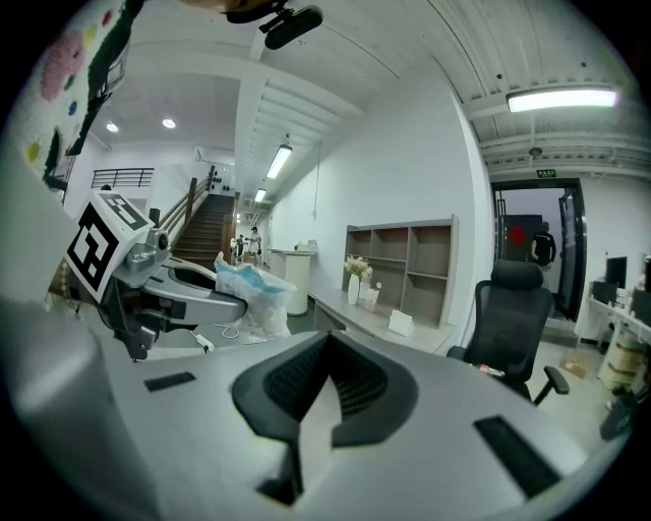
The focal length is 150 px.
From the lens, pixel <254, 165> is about 3128 millimetres away.
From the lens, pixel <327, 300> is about 1095 millimetres away.
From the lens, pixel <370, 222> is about 1300 millimetres away.
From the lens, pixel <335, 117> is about 1735 millimetres away.
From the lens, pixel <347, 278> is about 1401 millimetres away.
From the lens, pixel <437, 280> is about 798 millimetres away.
